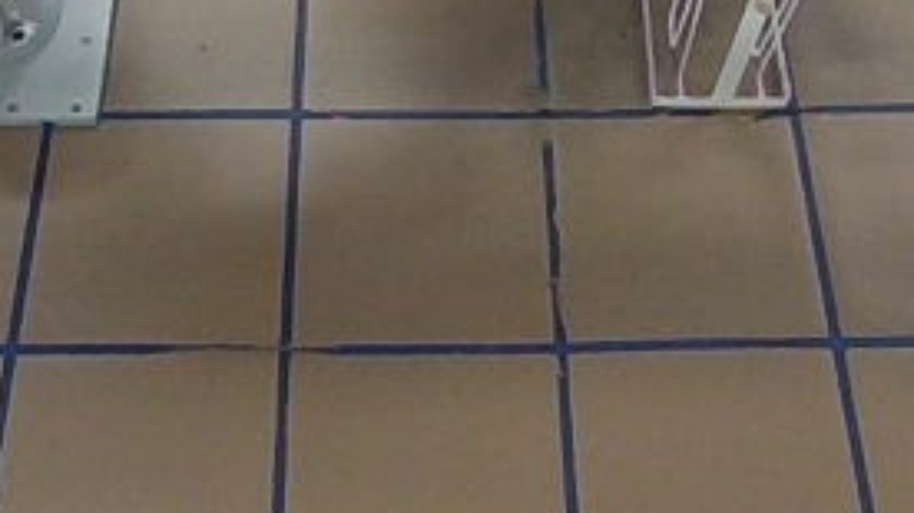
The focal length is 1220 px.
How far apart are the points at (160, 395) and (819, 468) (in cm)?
55.4
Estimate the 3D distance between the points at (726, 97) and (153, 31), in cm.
56.9
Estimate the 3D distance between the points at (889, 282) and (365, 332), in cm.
46.7
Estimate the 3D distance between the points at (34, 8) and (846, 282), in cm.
79.7
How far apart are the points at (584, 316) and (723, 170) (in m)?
0.203
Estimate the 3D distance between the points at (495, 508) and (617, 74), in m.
0.443
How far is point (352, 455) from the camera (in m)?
1.016
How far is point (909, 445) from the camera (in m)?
1.012
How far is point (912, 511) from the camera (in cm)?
98.5
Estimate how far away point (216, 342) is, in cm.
106.5
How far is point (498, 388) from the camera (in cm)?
104.3
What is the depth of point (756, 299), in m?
1.080
